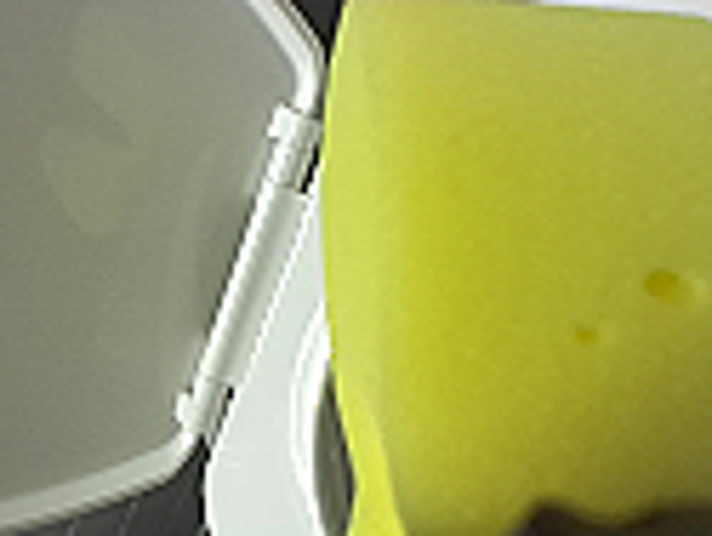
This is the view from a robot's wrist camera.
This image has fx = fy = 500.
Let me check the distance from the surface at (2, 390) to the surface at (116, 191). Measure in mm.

Somewhere around 128 mm.

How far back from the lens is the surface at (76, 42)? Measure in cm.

About 24.9 cm from the camera.

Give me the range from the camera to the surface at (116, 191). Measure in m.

That's 0.281 m.

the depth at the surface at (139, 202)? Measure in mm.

Somewhere near 287 mm.

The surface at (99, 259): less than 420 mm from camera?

Yes

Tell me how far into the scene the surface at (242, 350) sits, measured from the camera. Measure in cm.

Somewhere near 30.9 cm.

